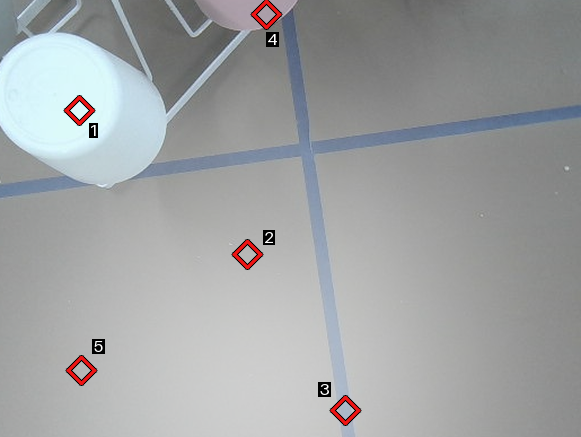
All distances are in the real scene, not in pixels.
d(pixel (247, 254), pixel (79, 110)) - 19.1 cm
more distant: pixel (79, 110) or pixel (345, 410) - pixel (345, 410)
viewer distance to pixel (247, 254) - 39.5 cm
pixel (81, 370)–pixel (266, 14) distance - 28.5 cm
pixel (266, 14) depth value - 32.6 cm
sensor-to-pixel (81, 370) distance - 38.7 cm
